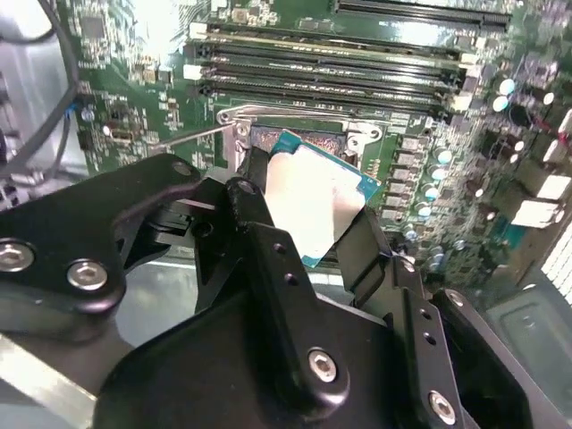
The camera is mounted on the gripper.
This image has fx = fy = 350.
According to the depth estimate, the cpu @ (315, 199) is 14 cm from the camera.
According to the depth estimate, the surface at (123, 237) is 8 cm from the camera.
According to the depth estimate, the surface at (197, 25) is 18 cm from the camera.
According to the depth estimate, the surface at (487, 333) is 10 cm from the camera.
